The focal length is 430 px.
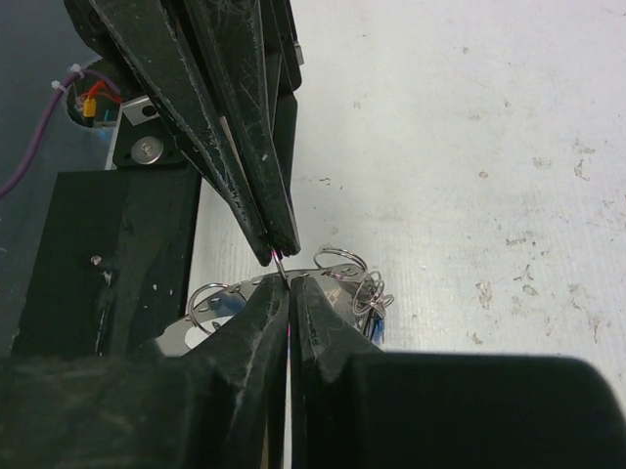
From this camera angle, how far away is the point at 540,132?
1.203ft

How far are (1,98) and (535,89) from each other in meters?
0.525

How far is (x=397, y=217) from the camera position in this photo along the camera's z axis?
34.5 cm

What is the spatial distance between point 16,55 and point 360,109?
0.382m

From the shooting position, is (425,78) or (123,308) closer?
(123,308)

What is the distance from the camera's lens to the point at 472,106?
1.255 ft

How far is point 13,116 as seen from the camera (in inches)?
16.32

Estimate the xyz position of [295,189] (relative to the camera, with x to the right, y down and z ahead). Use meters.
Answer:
(-0.015, -0.039, 0.361)

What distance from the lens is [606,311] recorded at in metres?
0.306

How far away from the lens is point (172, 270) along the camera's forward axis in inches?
13.36

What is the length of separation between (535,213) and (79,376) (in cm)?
36.3

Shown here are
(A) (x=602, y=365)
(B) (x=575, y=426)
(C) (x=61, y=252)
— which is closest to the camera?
(B) (x=575, y=426)

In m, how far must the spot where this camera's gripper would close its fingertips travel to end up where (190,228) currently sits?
0.226

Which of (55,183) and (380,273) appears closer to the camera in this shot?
(380,273)

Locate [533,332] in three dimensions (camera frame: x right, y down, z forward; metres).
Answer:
(0.155, 0.069, 0.303)

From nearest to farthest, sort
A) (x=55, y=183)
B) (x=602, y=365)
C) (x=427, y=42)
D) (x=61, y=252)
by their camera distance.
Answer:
1. (x=602, y=365)
2. (x=61, y=252)
3. (x=55, y=183)
4. (x=427, y=42)

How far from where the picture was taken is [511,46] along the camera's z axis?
1.332ft

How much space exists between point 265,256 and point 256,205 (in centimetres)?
1.7

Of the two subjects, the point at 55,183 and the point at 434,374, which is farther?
the point at 55,183

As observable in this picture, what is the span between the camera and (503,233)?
13.14 inches

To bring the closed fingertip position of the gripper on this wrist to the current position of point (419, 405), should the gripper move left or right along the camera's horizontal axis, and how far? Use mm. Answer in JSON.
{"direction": "right", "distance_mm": 17}

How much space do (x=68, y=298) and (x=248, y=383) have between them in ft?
1.088

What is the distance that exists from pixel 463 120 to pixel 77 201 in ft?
1.144

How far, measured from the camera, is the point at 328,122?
38.6 centimetres

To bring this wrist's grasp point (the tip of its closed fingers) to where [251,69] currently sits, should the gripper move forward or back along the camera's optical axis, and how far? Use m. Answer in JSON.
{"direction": "back", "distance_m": 0.025}

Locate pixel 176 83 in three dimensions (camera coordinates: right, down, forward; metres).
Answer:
(-0.040, -0.044, 0.123)

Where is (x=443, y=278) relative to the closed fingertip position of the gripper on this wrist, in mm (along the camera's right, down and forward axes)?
(106, 15, 174)
